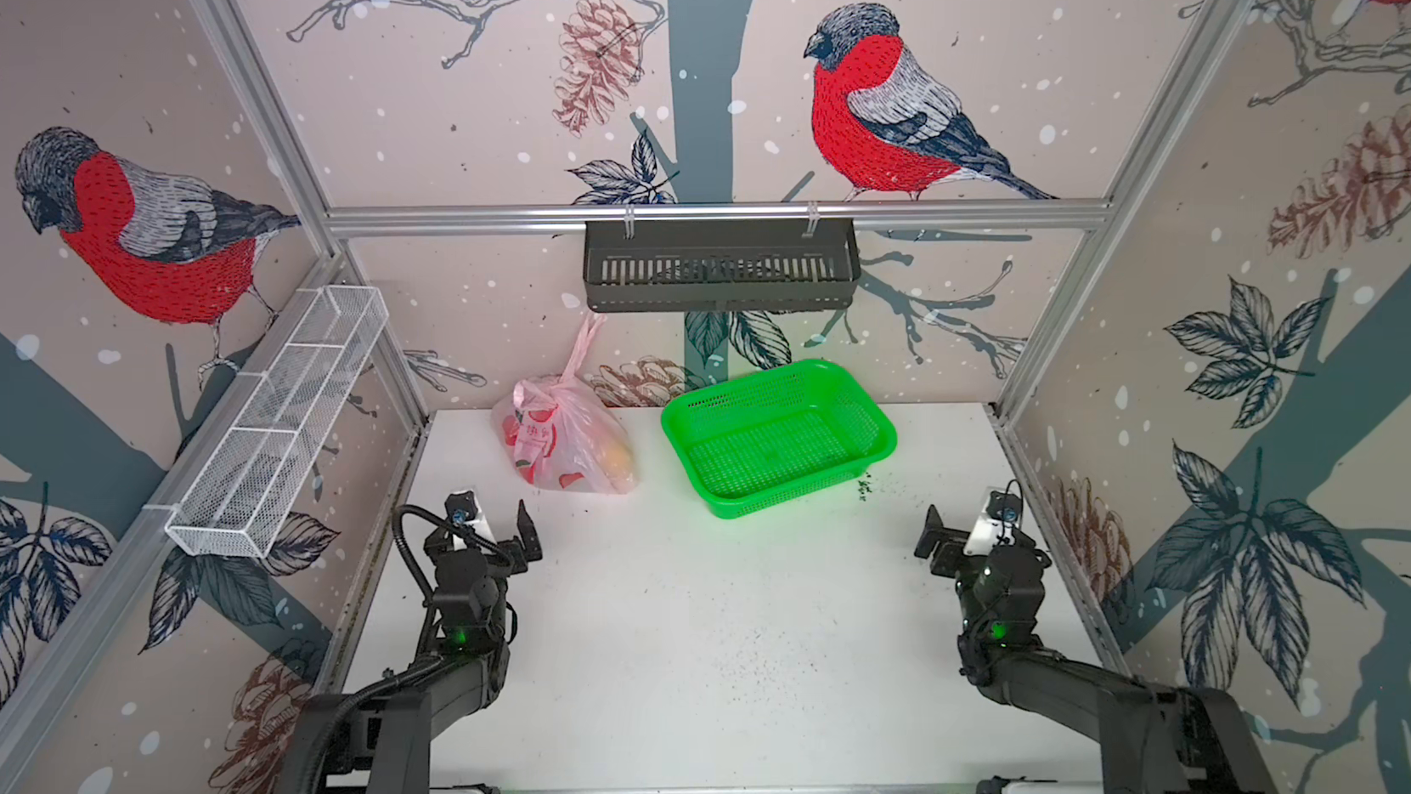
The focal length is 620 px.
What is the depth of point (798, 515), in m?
1.092
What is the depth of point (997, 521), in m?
0.753
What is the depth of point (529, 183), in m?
0.946
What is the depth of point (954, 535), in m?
0.809
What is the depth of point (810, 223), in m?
0.945
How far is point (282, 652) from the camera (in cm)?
87.4
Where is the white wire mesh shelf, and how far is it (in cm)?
(335, 326), 94.7 cm
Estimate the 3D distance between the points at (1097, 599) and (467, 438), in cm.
116.2
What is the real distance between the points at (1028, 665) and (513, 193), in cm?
93.1
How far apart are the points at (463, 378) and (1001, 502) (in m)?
0.977
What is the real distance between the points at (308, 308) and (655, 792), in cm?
83.0
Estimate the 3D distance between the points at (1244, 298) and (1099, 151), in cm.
32.7
